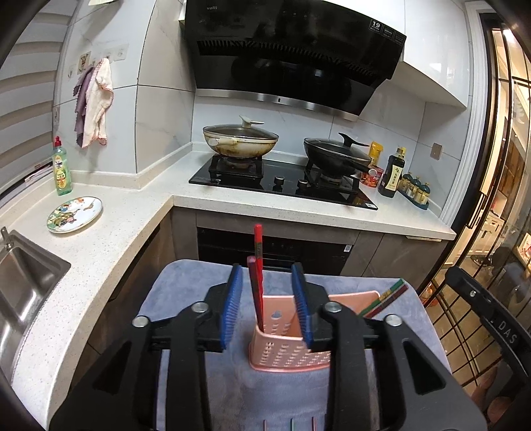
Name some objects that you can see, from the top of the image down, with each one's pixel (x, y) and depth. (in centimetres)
- beige cooking pot: [244, 141], 70.0 cm
- black frying pan: [336, 159], 76.0 cm
- black gas stove: [308, 181], 89.5 cm
- dark sauce bottle: [388, 185], 92.6 cm
- red chopstick: [258, 228], 22.2 cm
- red chopstick: [390, 299], 19.7 cm
- pink plastic basket: [281, 347], 21.7 cm

